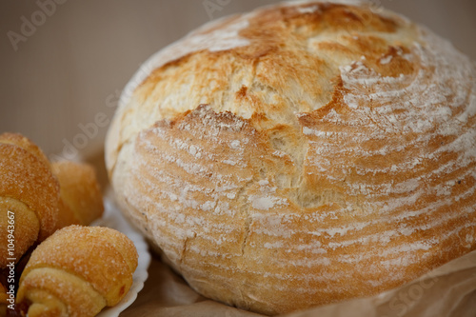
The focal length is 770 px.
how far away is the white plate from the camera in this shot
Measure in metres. About 0.591 m from the camera.
